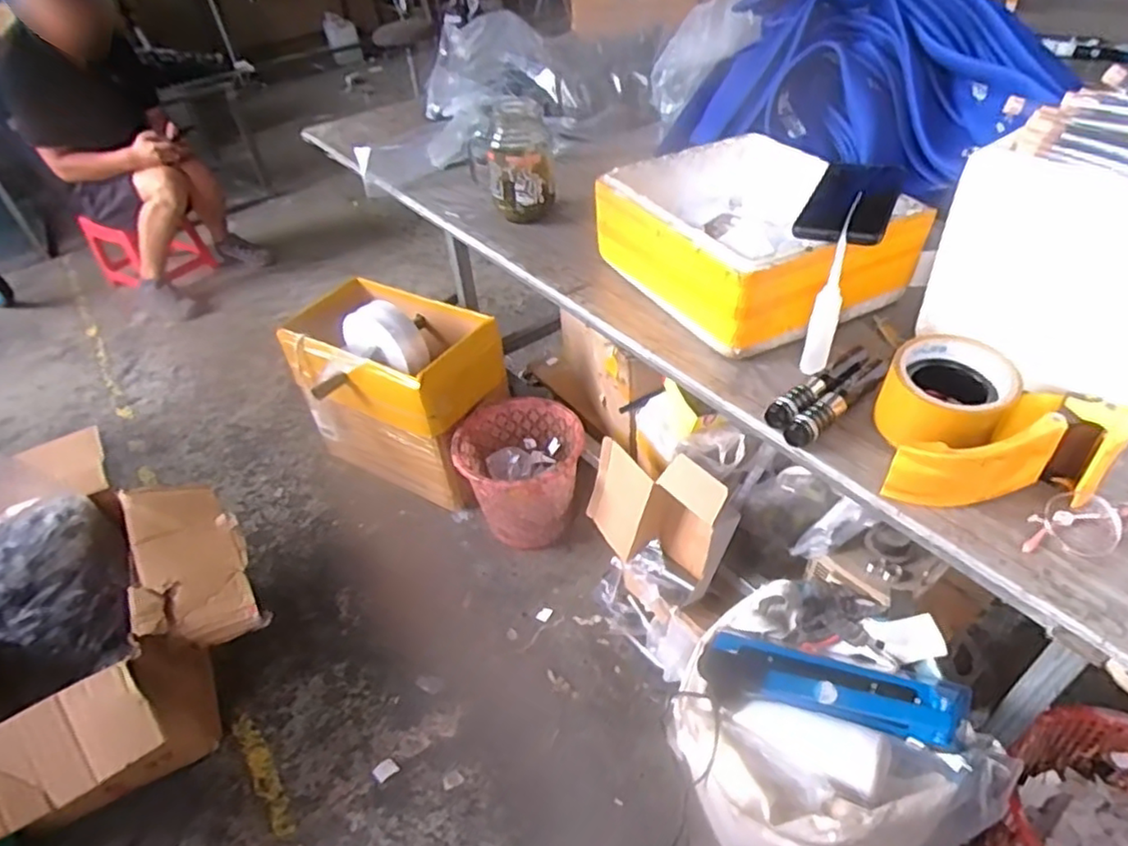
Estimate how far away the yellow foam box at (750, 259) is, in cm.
70.1
